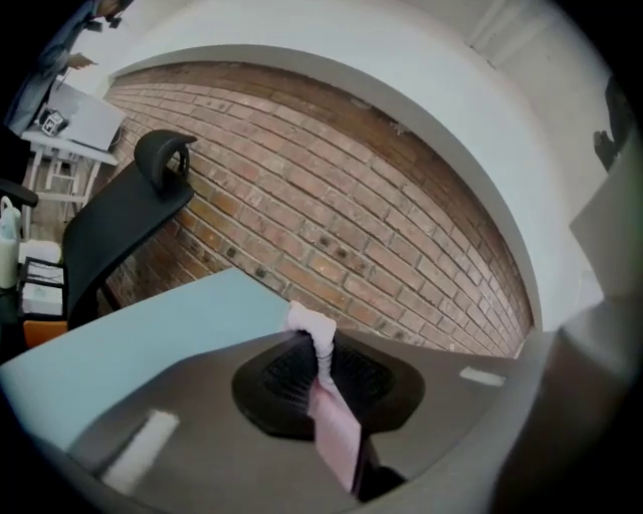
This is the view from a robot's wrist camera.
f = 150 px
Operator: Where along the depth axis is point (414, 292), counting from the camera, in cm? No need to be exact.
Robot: 45 centimeters
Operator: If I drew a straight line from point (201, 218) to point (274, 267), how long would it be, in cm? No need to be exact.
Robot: 29 centimeters
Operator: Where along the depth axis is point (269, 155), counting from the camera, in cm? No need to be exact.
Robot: 40 centimeters
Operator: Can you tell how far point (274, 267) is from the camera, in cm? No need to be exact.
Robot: 43 centimeters
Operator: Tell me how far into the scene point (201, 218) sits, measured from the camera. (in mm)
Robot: 404 millimeters
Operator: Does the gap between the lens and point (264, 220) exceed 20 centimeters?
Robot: yep
